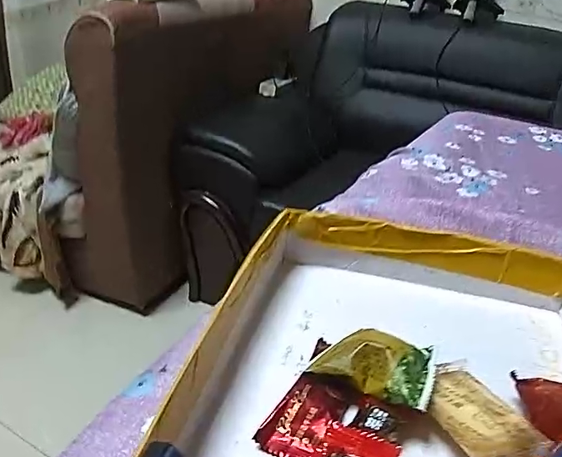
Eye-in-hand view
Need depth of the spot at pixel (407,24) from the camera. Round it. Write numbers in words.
five feet

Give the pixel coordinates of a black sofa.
(505,71)

